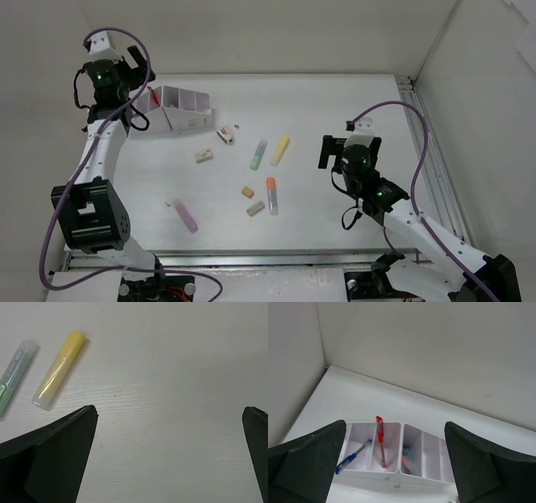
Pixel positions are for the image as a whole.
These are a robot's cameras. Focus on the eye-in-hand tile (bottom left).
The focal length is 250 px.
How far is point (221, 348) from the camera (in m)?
0.35
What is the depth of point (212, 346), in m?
0.35
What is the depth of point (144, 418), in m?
0.32
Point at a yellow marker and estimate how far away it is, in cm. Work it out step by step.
Location: (59, 370)
Edges: (38, 406), (80, 332)
Apparent span = sqrt((80 - 38)^2 + (406 - 332)^2) = 85 px
True span ≈ 11.6 cm
Depth = focal length * true span / apparent span = 250 * 11.6 / 85 = 34.1 cm
